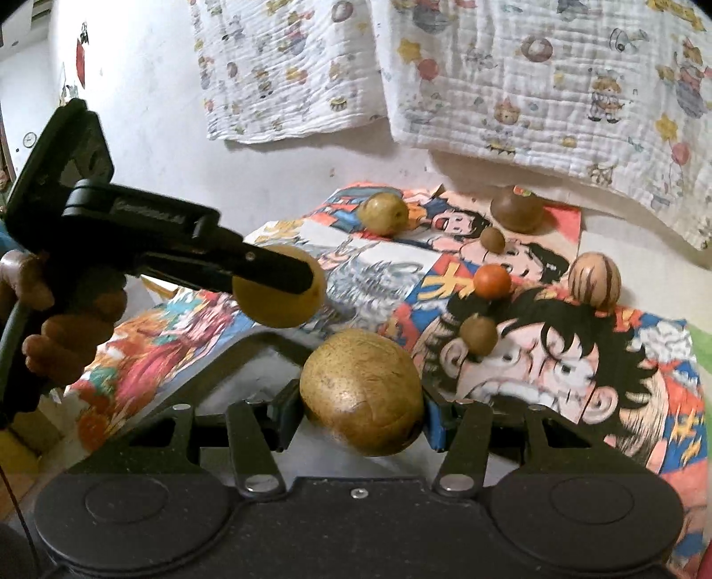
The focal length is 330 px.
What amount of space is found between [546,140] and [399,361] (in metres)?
0.340

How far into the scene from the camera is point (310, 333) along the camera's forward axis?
0.265 m

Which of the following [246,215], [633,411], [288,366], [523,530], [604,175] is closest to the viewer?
[523,530]

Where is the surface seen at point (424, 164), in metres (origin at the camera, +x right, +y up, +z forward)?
(0.093, 0.208, 0.447)

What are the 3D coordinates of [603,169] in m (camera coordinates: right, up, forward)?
(0.271, 0.154, 0.274)

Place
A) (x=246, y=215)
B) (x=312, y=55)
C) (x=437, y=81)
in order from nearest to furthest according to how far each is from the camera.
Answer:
(x=437, y=81) → (x=312, y=55) → (x=246, y=215)

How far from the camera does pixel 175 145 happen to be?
0.841 m

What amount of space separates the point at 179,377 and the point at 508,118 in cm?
43.5

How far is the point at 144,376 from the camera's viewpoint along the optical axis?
0.849ft

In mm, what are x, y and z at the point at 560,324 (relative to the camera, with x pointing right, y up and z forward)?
(162, -13, 234)

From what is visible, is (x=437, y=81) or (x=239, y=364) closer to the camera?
(x=239, y=364)

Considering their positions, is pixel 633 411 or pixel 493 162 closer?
pixel 633 411

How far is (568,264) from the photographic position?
29.9 centimetres

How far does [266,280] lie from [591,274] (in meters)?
0.245

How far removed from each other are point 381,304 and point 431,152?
0.252m

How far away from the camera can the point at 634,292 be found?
246mm

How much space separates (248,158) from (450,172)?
48.4cm

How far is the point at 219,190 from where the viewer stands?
2.725ft

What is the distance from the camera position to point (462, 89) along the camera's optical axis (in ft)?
1.021

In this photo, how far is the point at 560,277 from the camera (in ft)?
0.933

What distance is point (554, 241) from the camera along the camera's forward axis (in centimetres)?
33.7

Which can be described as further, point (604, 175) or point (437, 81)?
point (437, 81)

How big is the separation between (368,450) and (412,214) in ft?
1.218
